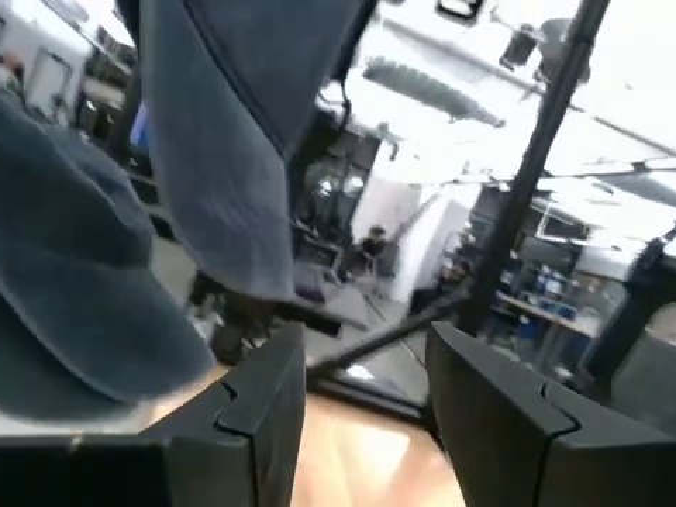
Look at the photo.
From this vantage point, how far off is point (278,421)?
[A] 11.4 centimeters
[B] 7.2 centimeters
B

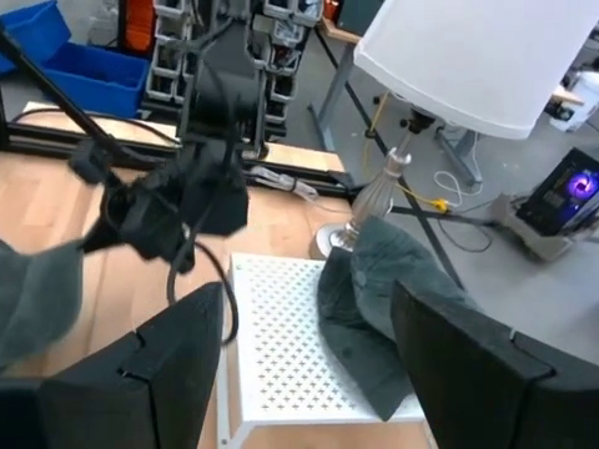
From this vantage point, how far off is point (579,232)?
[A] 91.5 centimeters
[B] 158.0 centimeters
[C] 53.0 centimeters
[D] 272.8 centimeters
D

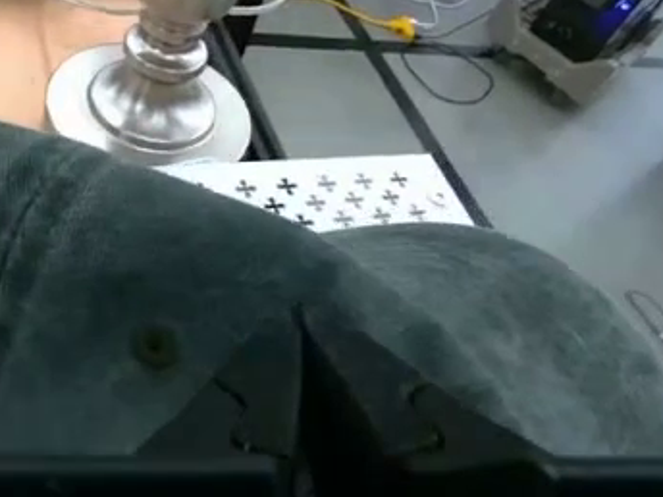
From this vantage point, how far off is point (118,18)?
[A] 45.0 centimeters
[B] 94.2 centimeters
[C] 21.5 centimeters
A

